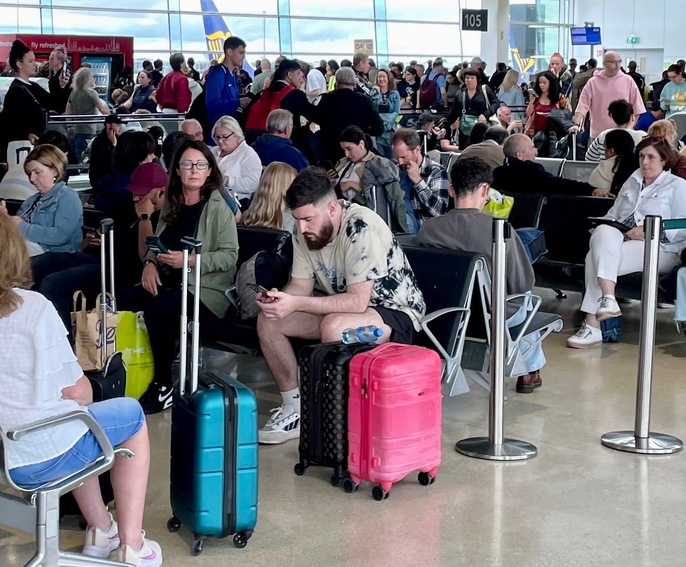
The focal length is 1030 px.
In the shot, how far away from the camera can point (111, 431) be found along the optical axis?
3.06m

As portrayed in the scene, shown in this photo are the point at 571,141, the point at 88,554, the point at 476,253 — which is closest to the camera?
the point at 88,554

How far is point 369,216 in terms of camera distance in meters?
4.46

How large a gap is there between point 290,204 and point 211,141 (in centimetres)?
516

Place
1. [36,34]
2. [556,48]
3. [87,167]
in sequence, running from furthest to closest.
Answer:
1. [556,48]
2. [36,34]
3. [87,167]

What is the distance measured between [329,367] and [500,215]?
2.59 meters

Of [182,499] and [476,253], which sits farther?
[476,253]

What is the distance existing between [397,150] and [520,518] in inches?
130

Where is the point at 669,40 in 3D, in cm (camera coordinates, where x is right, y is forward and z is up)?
(1100, 3480, 817)

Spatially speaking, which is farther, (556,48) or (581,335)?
(556,48)

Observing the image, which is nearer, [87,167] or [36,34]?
[87,167]

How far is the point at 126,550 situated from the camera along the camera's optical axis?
3.21 m

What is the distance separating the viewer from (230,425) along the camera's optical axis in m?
3.36

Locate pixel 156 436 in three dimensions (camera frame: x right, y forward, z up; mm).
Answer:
(-850, 4712, -698)

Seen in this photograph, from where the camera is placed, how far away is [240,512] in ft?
11.2

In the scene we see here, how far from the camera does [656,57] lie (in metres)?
35.6

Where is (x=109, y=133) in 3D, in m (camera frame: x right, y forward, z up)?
(-2.10, 9.31, 1.35)

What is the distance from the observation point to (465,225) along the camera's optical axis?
5034mm

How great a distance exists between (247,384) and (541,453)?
1813 mm

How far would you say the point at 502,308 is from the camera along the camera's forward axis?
4.29 meters

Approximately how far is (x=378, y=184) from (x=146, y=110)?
996 cm

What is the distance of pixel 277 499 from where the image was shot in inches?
155

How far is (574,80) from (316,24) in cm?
1386
